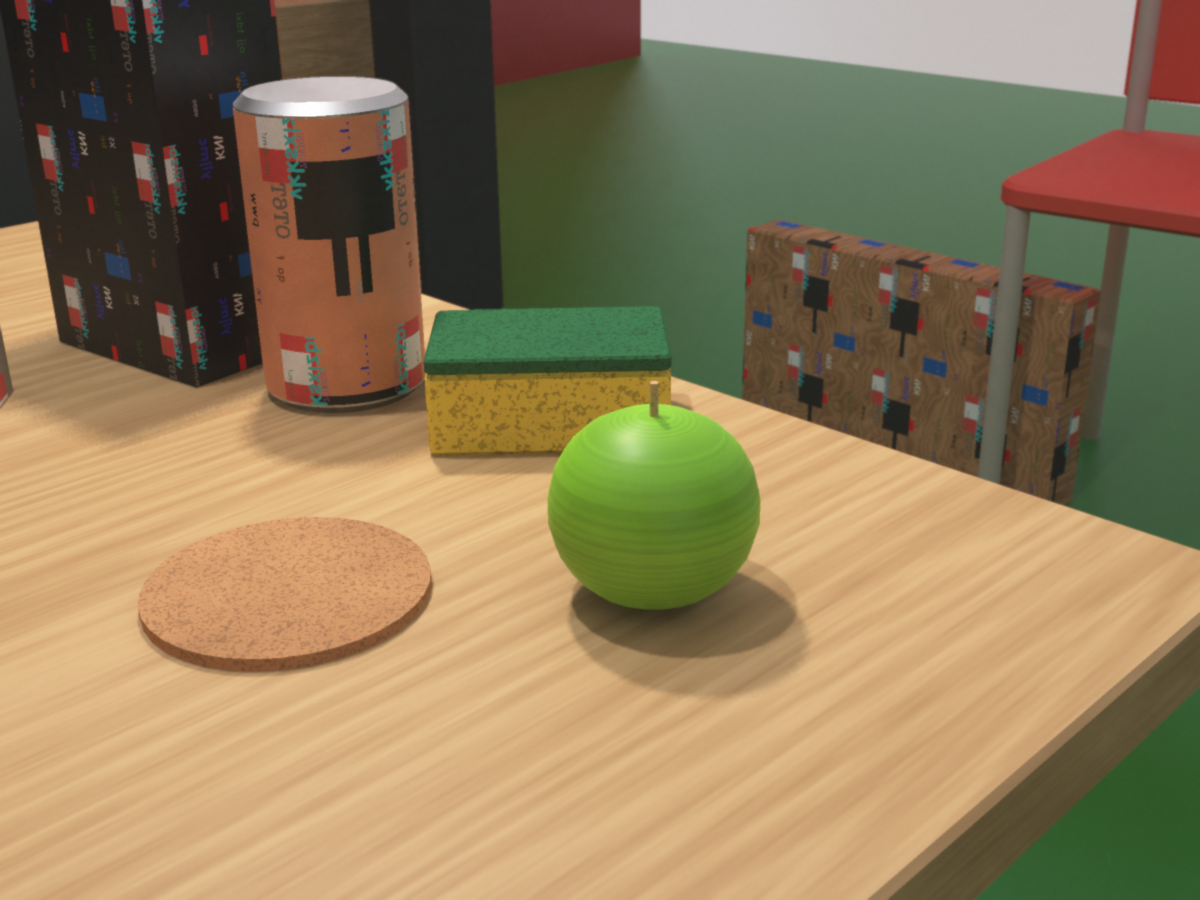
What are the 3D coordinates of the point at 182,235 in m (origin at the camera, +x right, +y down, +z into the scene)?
(-0.167, -0.086, 0.561)

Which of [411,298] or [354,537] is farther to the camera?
[411,298]

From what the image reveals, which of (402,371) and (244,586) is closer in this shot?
(244,586)

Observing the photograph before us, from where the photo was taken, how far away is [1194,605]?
414 mm

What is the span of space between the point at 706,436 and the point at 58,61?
0.34 m

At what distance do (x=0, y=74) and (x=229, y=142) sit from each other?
1.558ft

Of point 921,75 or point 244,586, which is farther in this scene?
point 921,75

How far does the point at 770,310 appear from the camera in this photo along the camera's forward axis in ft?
6.86

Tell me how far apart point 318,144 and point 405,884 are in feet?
0.97

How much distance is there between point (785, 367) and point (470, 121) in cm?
81.4

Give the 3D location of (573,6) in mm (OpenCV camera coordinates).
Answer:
(-100, -1680, 5300)

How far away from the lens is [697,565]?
38.8 cm

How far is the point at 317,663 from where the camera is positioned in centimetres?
39.0

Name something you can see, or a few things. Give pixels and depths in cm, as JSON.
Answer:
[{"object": "sponge", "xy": [538, 374], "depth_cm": 50.6}, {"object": "coaster", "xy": [284, 594], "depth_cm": 41.8}]

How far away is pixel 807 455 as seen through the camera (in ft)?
1.69

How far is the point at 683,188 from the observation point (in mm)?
3599

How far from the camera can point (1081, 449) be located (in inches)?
81.66

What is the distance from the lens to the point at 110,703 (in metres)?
0.37
